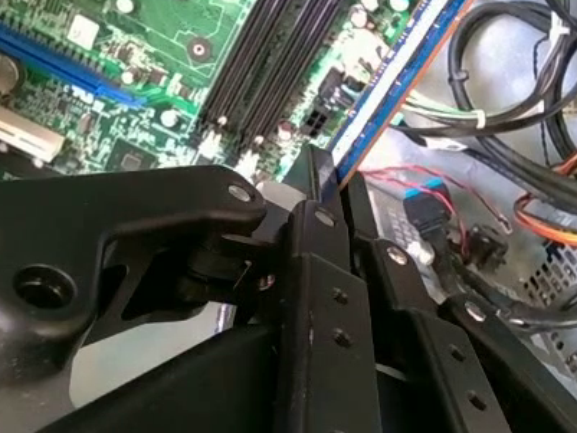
The depth of the spot at (566, 262) minus the depth of the spot at (449, 338) comes out to 22cm.
From where the picture was taken, the spot at (215, 134) is about 28cm away.
Between the spot at (215, 134) and the spot at (331, 294), the distance is 20cm.
The spot at (81, 417) lies at a distance from the spot at (449, 338) of about 6cm.
The Euclidean distance from the spot at (177, 415) to the spot at (566, 262) measures 30cm.
Looking at the spot at (331, 294) and the spot at (177, 415), what sits nearer the lens is the spot at (177, 415).
